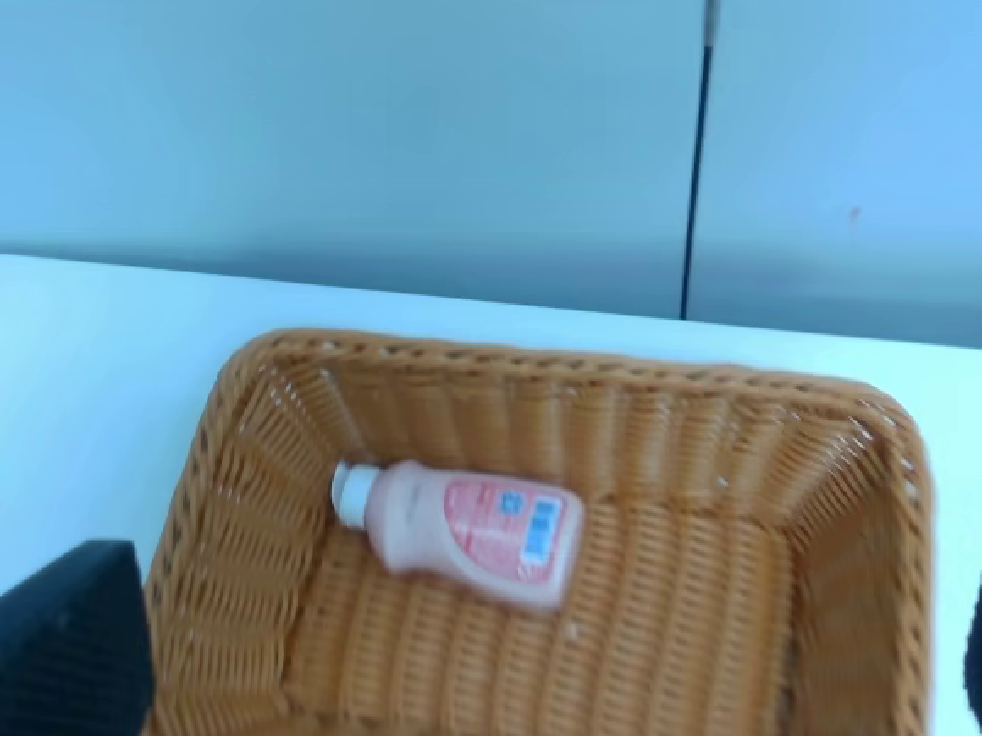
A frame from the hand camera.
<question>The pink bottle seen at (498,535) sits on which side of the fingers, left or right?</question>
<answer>left</answer>
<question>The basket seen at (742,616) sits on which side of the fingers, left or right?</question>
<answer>right</answer>
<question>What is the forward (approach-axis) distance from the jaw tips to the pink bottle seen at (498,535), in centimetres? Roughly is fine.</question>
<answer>approx. 28 cm</answer>
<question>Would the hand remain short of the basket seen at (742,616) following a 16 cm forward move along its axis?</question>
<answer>yes</answer>
